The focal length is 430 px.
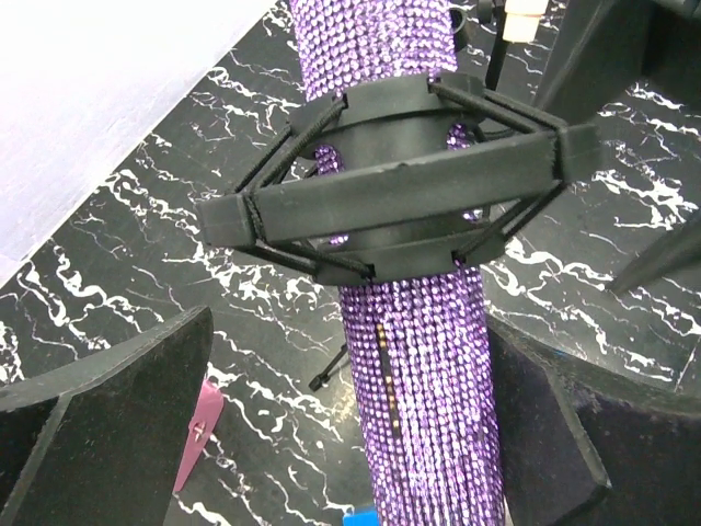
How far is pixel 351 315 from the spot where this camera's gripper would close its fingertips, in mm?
35

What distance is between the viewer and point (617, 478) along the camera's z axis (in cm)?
6.6

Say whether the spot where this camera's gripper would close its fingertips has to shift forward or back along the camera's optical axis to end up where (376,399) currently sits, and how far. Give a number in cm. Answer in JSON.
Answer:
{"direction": "back", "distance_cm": 3.7}

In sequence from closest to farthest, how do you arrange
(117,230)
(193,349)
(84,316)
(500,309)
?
(193,349) < (500,309) < (84,316) < (117,230)

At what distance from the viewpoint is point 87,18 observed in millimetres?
472

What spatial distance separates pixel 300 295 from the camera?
19.50 inches

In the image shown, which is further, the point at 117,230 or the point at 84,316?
the point at 117,230

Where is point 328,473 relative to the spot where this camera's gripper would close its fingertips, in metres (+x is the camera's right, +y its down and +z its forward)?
(-0.012, 0.188, 0.276)

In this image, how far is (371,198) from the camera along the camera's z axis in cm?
8.1

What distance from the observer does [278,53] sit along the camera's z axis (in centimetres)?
63.4

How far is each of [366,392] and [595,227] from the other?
1.548ft

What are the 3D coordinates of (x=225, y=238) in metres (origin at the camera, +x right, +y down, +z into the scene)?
(-0.025, -0.006, 0.091)

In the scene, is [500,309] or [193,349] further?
[500,309]

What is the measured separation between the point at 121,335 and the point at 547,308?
0.484 metres

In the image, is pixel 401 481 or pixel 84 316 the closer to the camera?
pixel 401 481

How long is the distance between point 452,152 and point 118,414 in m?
0.086

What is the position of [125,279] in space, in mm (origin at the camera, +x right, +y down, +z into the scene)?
(-268, 17, 528)

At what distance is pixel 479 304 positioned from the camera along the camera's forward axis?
112 millimetres

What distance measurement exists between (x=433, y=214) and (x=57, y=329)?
0.571m

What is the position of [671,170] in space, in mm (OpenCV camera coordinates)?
(389, -113, 500)

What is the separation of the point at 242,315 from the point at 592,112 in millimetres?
394

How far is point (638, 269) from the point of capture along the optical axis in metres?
0.167

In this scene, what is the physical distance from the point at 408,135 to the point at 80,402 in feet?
0.274

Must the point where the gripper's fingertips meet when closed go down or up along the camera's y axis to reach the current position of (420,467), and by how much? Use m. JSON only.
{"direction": "down", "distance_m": 0.033}

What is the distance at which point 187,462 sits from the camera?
428 millimetres

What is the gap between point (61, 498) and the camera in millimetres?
73

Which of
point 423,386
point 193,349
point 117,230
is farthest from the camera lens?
point 117,230
